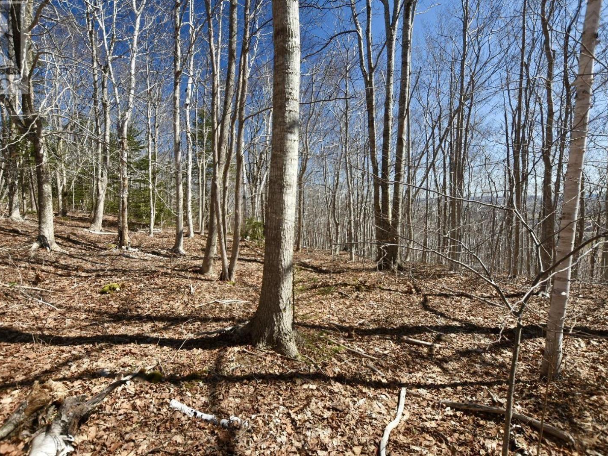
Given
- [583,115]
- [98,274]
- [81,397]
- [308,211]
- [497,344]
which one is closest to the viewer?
[81,397]

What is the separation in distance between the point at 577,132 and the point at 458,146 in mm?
10976

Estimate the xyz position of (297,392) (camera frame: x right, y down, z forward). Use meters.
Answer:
(-0.07, 1.73, 3.07)

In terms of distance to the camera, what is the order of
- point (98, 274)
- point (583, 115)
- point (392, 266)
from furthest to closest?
point (392, 266) > point (98, 274) > point (583, 115)

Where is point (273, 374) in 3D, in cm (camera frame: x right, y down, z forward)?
(-35, 163, 323)

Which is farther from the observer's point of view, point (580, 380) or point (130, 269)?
point (130, 269)

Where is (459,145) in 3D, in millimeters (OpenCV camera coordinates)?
(6781, -3646, 13090)

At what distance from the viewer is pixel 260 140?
17113mm

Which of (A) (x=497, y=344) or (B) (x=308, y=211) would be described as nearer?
(A) (x=497, y=344)

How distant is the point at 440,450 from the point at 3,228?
11.7 metres

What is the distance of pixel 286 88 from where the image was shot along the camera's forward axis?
3.35 meters

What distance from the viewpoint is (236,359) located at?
3.41 m

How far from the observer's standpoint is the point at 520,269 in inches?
570

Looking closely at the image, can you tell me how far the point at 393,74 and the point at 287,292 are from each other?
24.1 feet

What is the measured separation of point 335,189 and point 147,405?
46.0 feet

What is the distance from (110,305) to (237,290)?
2244 mm

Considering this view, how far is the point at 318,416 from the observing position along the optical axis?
2817 millimetres

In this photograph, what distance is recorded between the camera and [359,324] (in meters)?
4.85

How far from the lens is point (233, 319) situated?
453 cm

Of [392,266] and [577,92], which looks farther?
[392,266]

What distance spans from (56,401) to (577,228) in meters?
10.4

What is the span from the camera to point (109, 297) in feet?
16.1

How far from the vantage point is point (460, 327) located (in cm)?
492
